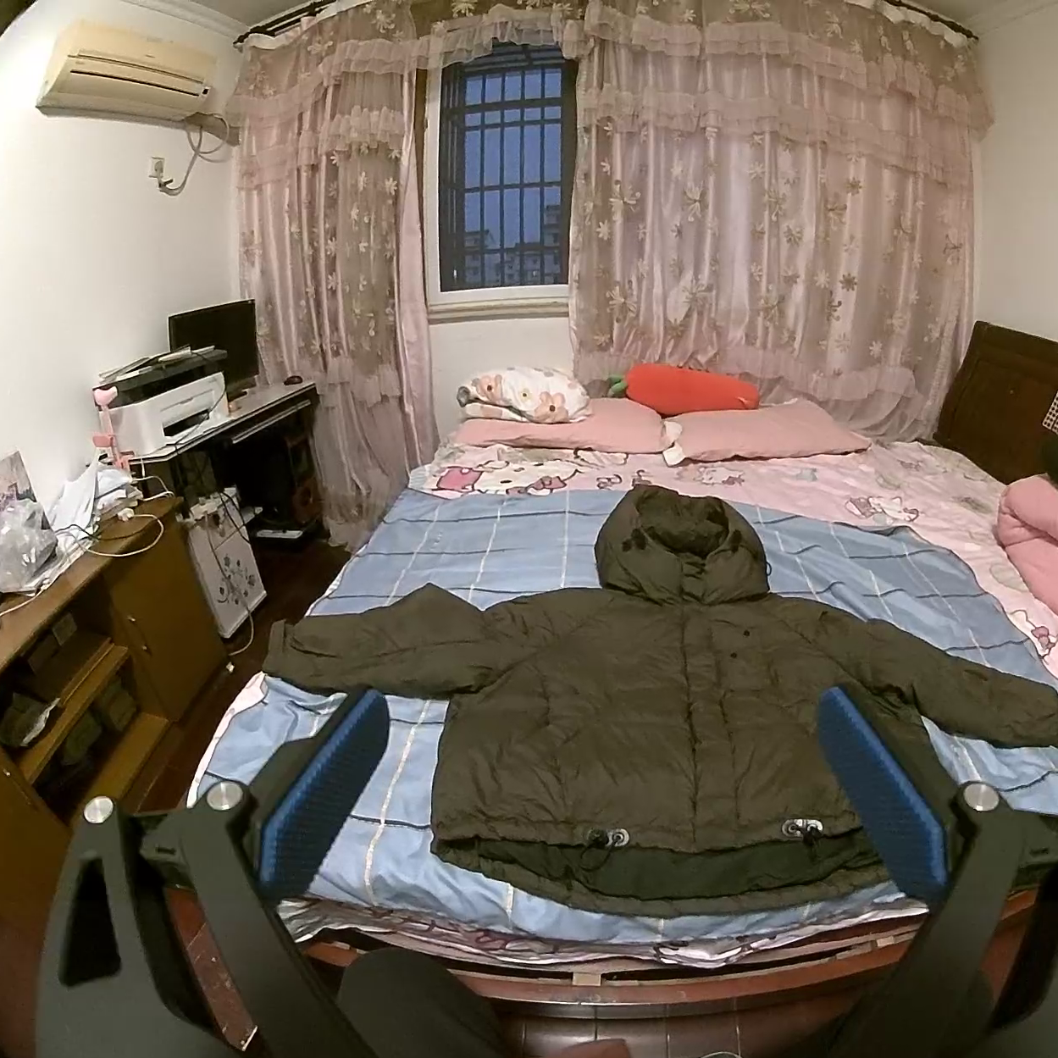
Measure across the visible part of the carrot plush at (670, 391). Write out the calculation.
Actual span ≈ 53.1 cm
Edges: (614, 382), (757, 406)
Span in the image = √((757 − 614)² + (406 − 382)²) = 145 px
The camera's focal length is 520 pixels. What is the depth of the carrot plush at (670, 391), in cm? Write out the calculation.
Distance = focal length × actual span / span in the image = 520 × 53.1 / 145 = 190.4 cm
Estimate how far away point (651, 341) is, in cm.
182.0
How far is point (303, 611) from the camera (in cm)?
167.2
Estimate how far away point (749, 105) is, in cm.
134.0
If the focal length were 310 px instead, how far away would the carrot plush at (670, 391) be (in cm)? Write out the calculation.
Distance = focal length × actual span / span in the image = 310 × 53.1 / 145 = 113.5 cm
